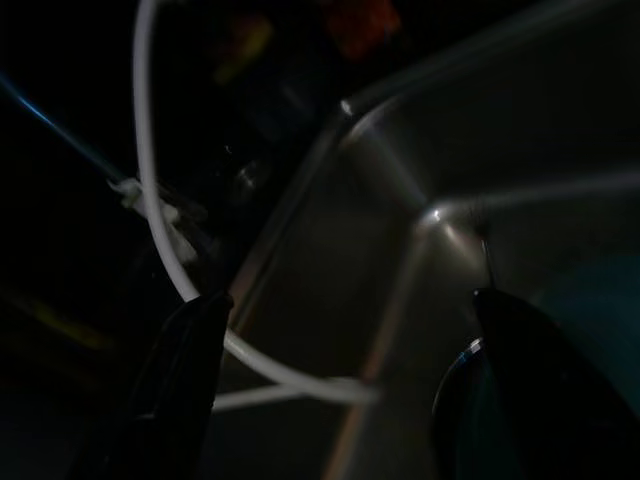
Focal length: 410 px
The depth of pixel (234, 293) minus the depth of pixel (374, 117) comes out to -8 centimetres.
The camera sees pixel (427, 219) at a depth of 52 centimetres.
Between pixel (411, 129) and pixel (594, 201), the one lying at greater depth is pixel (411, 129).
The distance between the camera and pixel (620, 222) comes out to 37 centimetres.
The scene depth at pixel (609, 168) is 39 centimetres.
